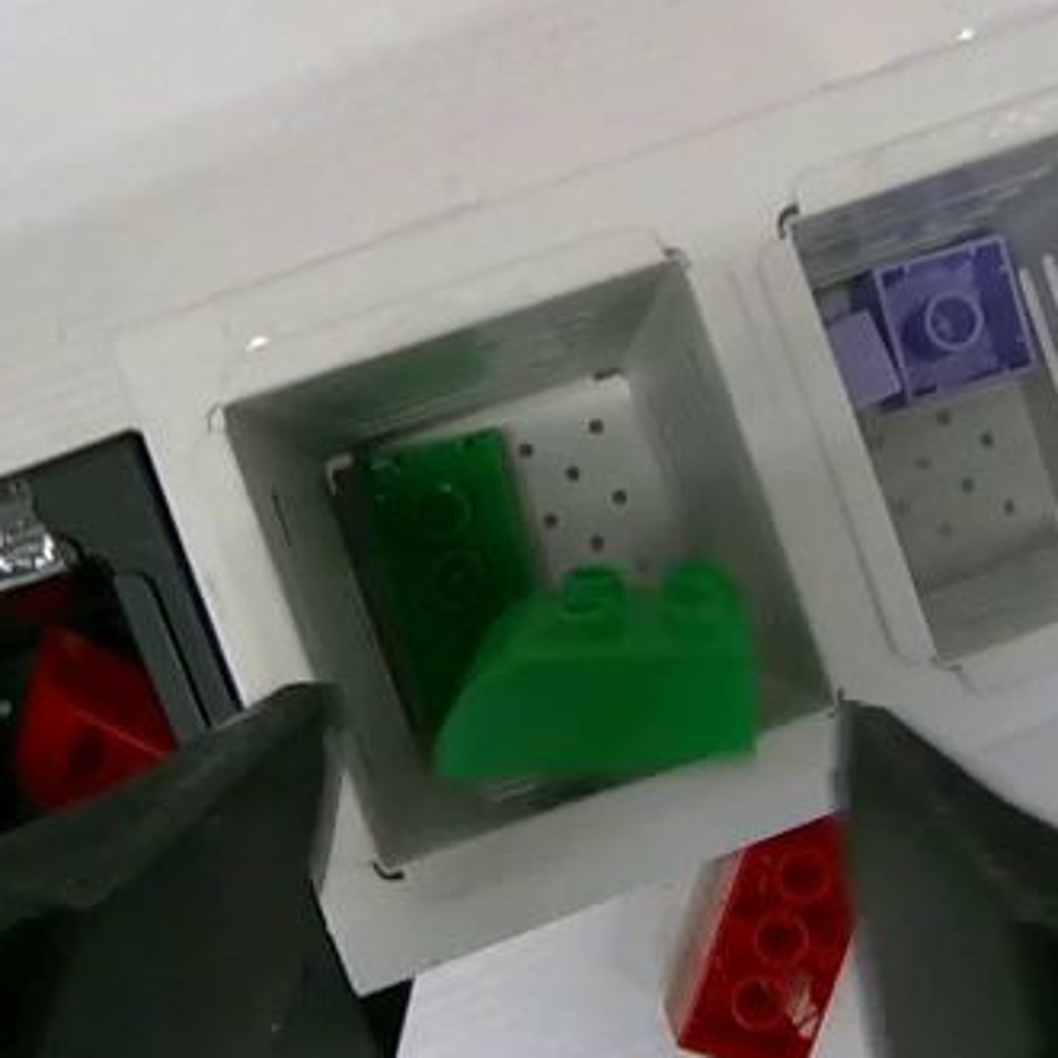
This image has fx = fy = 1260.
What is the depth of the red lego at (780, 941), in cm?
30.2
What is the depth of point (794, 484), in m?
0.194
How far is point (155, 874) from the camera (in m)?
0.095
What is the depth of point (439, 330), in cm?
18.9
